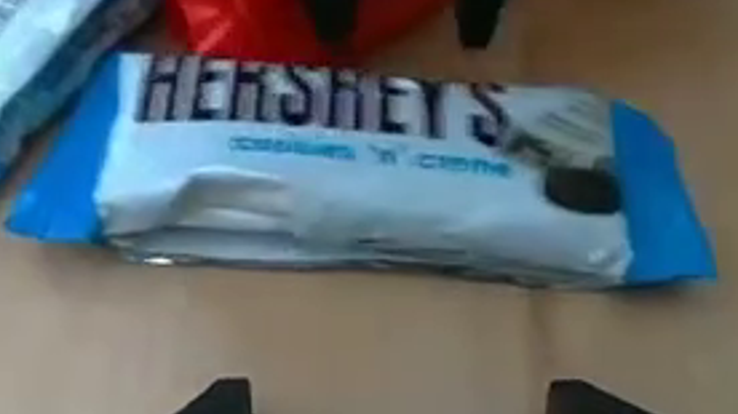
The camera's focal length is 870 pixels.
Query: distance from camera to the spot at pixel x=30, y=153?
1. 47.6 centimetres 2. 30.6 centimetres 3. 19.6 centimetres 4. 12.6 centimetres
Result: 4
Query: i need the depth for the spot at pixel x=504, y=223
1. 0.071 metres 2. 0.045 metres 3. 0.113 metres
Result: 3
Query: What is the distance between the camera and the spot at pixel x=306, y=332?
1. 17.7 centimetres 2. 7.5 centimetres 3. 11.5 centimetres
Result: 3
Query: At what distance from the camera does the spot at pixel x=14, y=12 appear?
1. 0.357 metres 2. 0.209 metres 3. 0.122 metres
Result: 3
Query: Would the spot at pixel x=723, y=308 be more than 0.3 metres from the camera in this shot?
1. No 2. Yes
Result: 1
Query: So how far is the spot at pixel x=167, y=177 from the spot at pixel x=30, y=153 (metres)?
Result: 0.028 metres.
